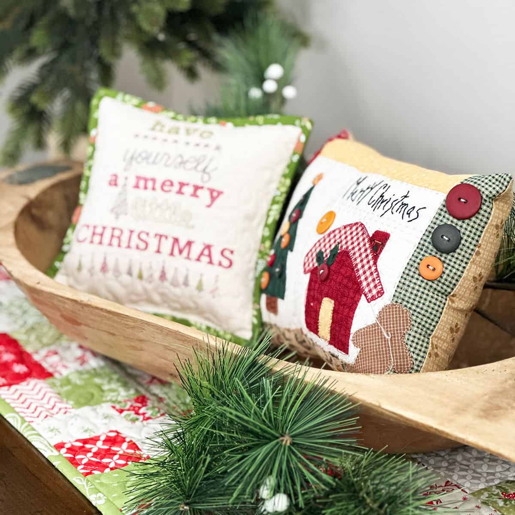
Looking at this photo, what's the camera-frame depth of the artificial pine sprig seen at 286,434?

roughly 75.6 cm

